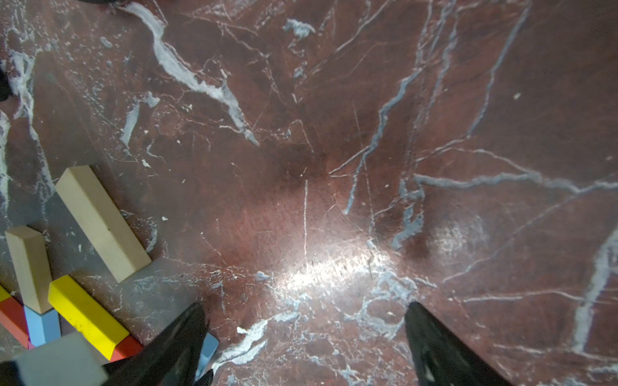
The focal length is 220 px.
How far away does the surface at (531, 239) sit from the point where this was shot (centimeters)? 10.0 cm
The surface at (201, 293): more than 7 cm from the lens or not? (yes/no) yes
If I'm looking through this camera, how far away is the surface at (523, 206) (centimeters)? 9.8 cm
What's the camera's distance to the surface at (166, 295) (centimeters)? 18.9 cm
How far away from the viewer does the surface at (220, 265) sit (centimeters)? 16.2 cm
I want the one farther from the camera, the surface at (373, 235) or the surface at (249, 238). the surface at (249, 238)
